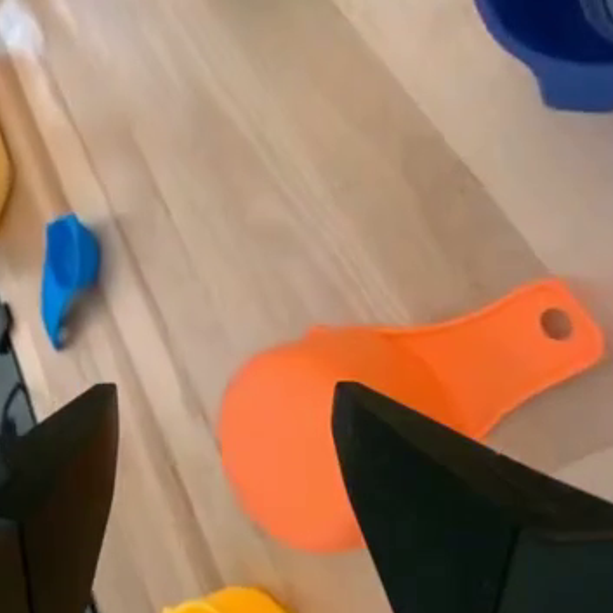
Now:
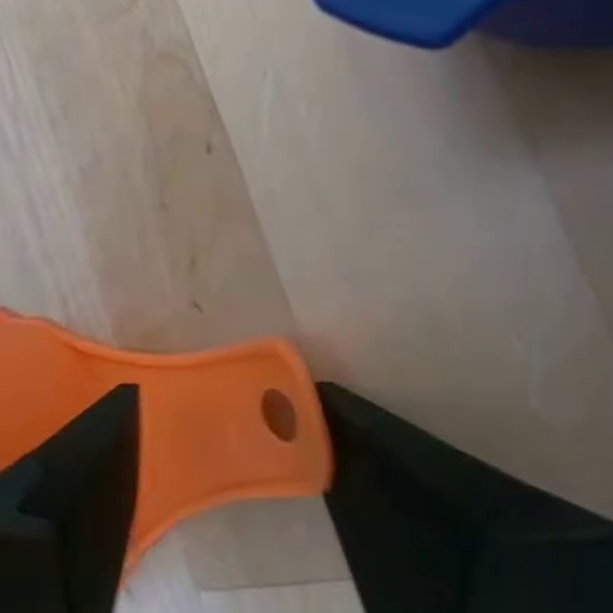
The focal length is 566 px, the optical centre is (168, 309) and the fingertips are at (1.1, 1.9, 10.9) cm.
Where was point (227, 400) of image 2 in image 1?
[513, 329]
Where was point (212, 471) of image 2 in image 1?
[515, 379]
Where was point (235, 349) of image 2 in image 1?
[514, 294]
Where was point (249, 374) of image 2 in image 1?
[528, 305]
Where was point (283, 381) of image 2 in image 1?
[556, 300]
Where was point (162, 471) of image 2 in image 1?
[476, 392]
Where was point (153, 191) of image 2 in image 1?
[426, 226]
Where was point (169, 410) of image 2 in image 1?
[473, 352]
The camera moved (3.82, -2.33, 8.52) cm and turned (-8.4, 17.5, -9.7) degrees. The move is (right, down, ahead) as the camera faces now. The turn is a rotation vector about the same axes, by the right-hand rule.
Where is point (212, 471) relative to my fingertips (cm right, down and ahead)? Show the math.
Match in image 1: (515, 379)
Lens distortion: small
With the camera's turn undone = (515, 379) rotated by (8.4, -17.5, 9.7) degrees = (300, 329)
Disparity in y = 329 − 471 = -142 px
Pixels from centre = 329 − 309 = 20 px
Depth = (focal length × move down − pixels from centre × move ahead) ÷ disparity = (566 × (-2.33) − 20 × 8.52) ÷ (-142) = (-1318.78 − 170.4) ÷ (-142) = -1489.18 ÷ (-142) = 10.5 cm
Right of the camera = (x − centre x) × depth ÷ focal length = (212 − 168) × 10.5 ÷ 566 = 0.8 cm
Down from the camera = (y − centre y) × depth ÷ focal length = (471 − 309) × 10.5 ÷ 566 = 3.0 cm
From the fingertips = (right, down, depth) − fingertips = (0.8, 3.0, 10.5) − (1.1, 1.9, 10.9) = (-0.3, 1.1, -0.4) cm
Would the fingertips close on that exact spot? yes
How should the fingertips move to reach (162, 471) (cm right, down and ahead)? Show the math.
Match in image 1: (476, 392)
Lens distortion: small
With the camera's turn undone = (476, 392) rotated by (8.4, -17.5, 9.7) degrees = (267, 335)
Disparity in y = 335 − 471 = -136 px
Pixels from centre = 335 − 309 = 26 px
Depth = (focal length × move down − pixels from centre × move ahead) ÷ disparity = (566 × (-2.33) − 26 × 8.52) ÷ (-136) = (-1318.78 − 221.52) ÷ (-136) = -1540.3 ÷ (-136) = 11.3 cm
Right of the camera = (x − centre x) × depth ÷ focal length = (162 − 168) × 11.3 ÷ 566 = -0.1 cm
Down from the camera = (y − centre y) × depth ÷ focal length = (471 − 309) × 11.3 ÷ 566 = 3.2 cm
From the fingertips = (right, down, depth) − fingertips = (-0.1, 3.2, 11.3) − (1.1, 1.9, 10.9) = (-1.2, 1.3, 0.4) cm
Would the fingertips close on that exact spot? maybe
